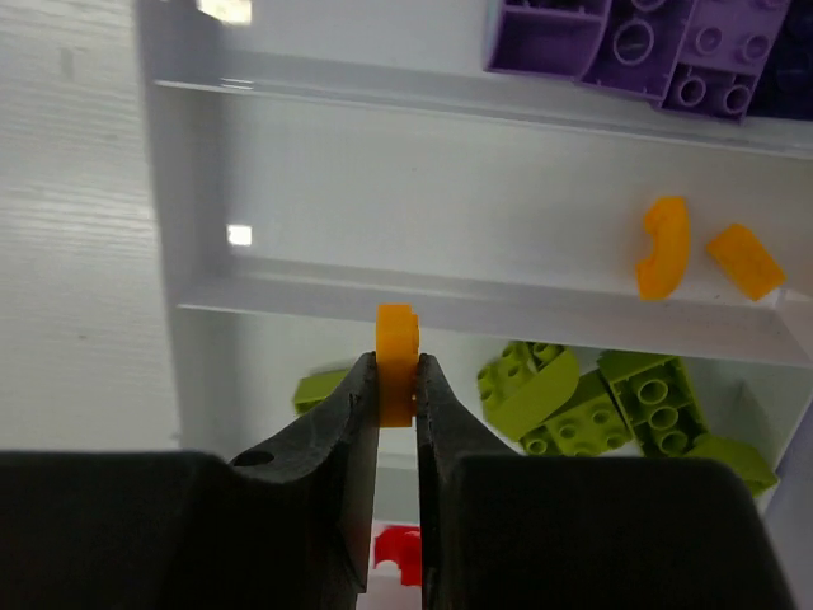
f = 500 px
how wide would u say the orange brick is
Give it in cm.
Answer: roughly 1.1 centimeters
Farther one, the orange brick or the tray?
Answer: the tray
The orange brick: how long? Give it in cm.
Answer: roughly 3.3 centimeters
